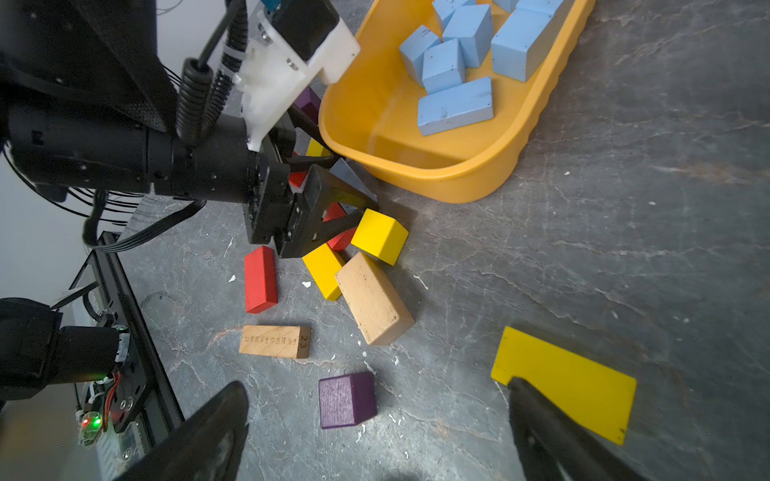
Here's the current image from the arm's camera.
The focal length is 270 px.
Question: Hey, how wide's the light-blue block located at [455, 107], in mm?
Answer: 32

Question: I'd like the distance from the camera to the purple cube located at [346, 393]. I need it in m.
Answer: 0.180

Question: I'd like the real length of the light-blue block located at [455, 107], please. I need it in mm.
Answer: 60

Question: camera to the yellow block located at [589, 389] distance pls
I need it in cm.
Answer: 13.6

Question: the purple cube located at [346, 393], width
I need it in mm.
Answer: 39

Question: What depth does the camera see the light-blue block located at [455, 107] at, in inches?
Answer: 8.7

